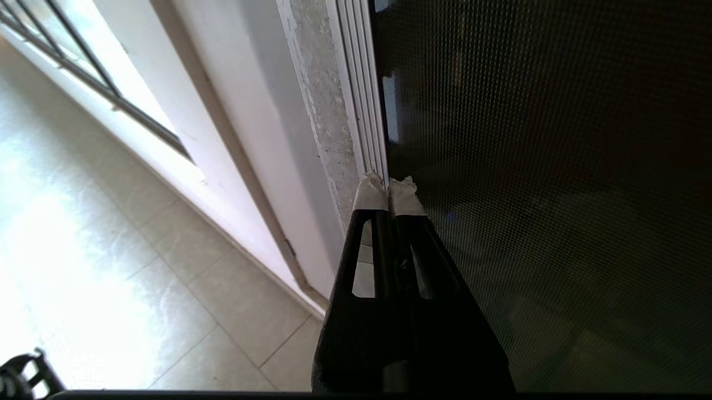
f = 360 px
Query: How far back from the lens is point (239, 327)? Answer in a sentence.
Result: Measured from the camera, point (239, 327) is 1.54 m away.
Query: What is the direct line distance between point (284, 217) and point (261, 83)? Answer in a sentence.
Result: The segment joining point (284, 217) and point (261, 83) has a length of 0.51 m.
Query: Point (261, 83) — depth? Answer in a sentence.
Result: Relative to the camera, point (261, 83) sits at a depth of 0.62 m.
Query: What distance separates point (108, 301) from the camera? Answer in a sentence.
Result: Point (108, 301) sits 1.78 m from the camera.
